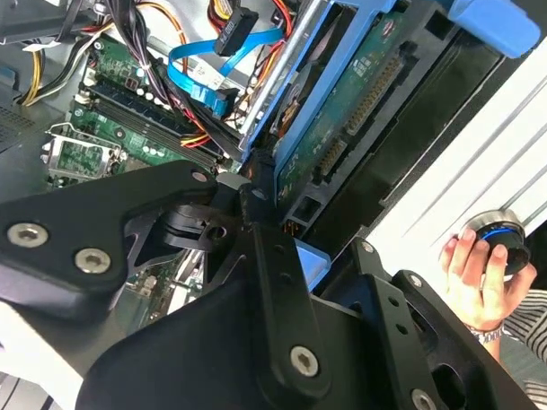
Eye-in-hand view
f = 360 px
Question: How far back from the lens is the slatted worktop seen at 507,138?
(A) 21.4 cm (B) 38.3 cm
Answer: B

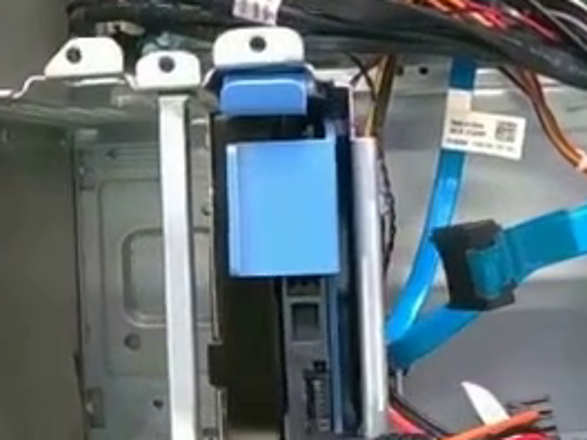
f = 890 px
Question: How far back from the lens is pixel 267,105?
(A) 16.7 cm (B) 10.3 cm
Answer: A

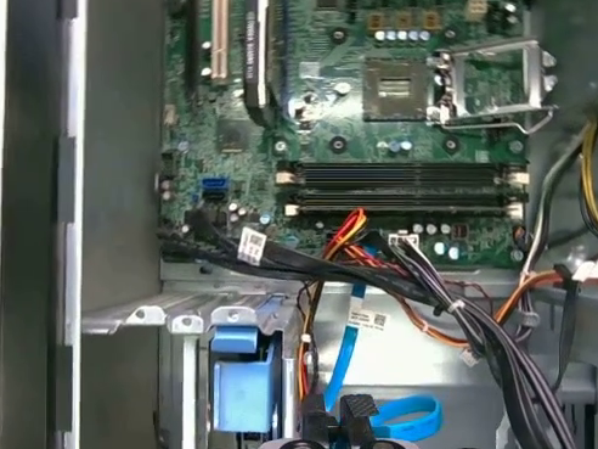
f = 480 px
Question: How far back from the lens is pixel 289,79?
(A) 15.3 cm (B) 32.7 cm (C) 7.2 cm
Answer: B

